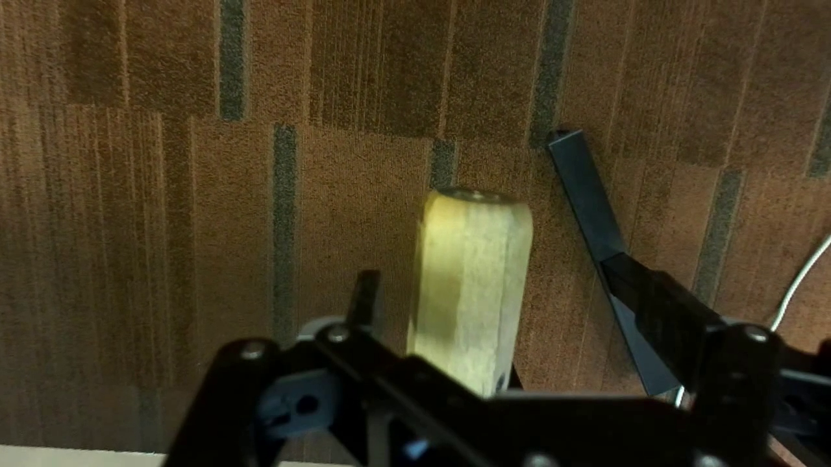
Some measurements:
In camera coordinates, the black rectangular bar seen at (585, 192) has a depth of 37.3 inches.
